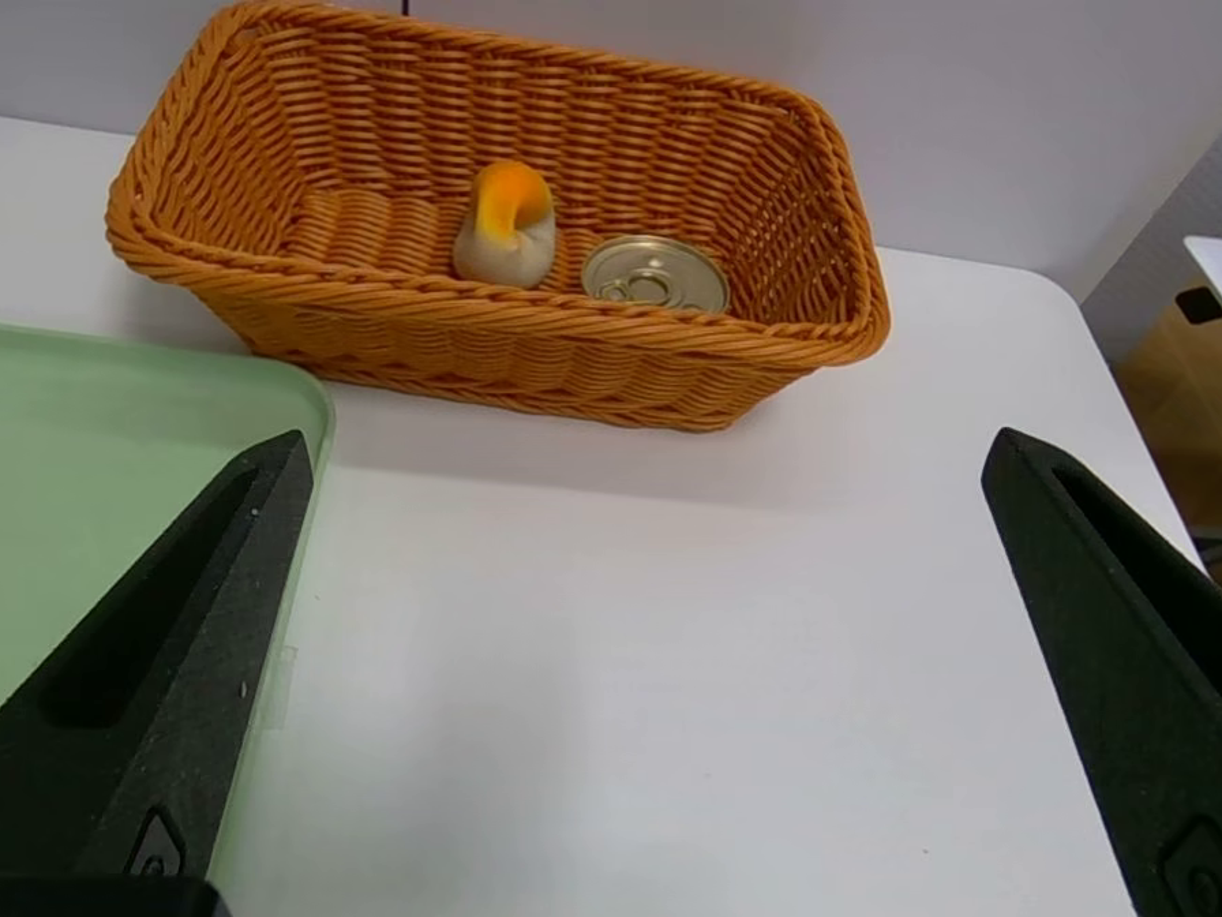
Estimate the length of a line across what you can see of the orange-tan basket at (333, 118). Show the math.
Actual size: about 29.5 cm
Edges: (128, 156), (883, 288)
Size in the image = sqrt((883 - 128)^2 + (288 - 156)^2) = 766 px
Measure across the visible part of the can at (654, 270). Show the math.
Actual size: about 6.5 cm
Edges: (586, 261), (726, 281)
Size in the image = sqrt((726 - 586)^2 + (281 - 261)^2) = 141 px
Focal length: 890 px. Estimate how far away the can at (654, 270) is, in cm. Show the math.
Distance = focal length * actual size / size in the image = 890 * 6.5 / 141 = 41.0 cm
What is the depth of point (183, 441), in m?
0.362
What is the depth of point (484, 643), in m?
0.329
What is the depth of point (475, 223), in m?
0.401
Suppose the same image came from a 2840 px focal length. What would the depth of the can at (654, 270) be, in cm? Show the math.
Distance = focal length * actual size / size in the image = 2840 * 6.5 / 141 = 130.9 cm
